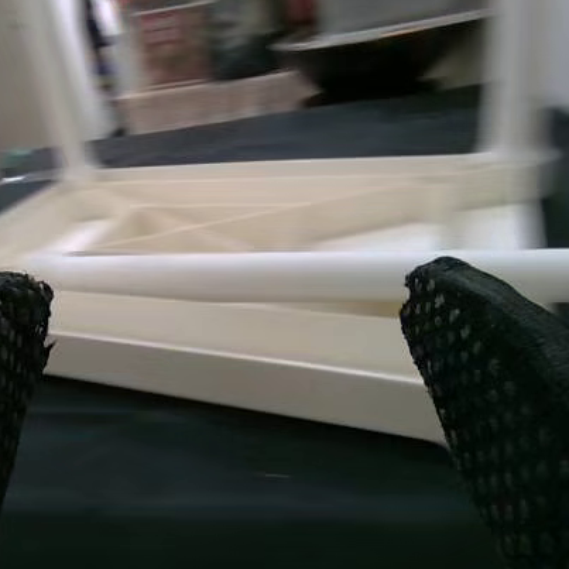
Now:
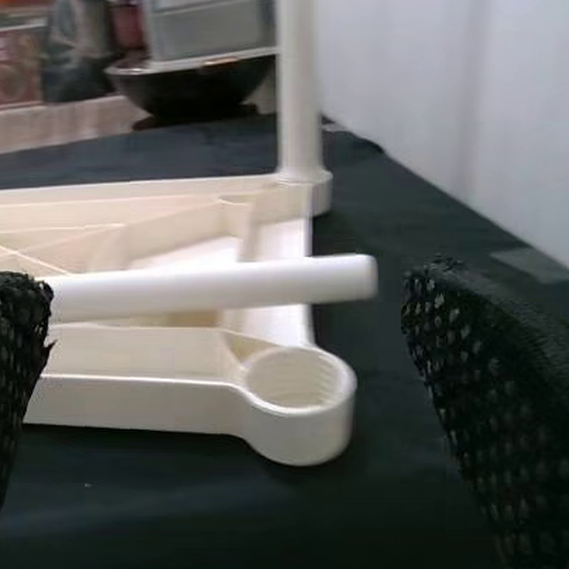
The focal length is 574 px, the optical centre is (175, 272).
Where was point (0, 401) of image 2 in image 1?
on the gripper
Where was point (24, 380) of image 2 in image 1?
on the gripper
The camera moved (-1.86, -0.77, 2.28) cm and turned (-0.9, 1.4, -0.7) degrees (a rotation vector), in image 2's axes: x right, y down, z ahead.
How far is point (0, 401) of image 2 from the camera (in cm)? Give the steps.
In image 1: it moves with the camera, so can't triangulate
Estimated depth ≈ 7.9 cm
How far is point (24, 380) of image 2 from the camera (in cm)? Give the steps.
In image 1: it moves with the camera, so can't triangulate
Estimated depth ≈ 8.7 cm
